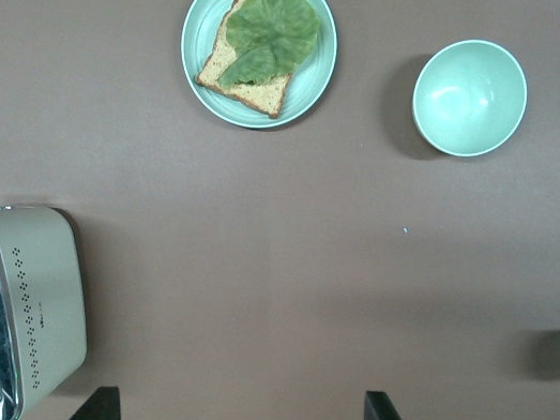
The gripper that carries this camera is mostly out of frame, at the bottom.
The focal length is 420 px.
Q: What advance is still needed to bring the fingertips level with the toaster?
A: Roughly 28cm ahead of the tips.
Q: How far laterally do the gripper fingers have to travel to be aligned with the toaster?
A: 28cm left, more or less.
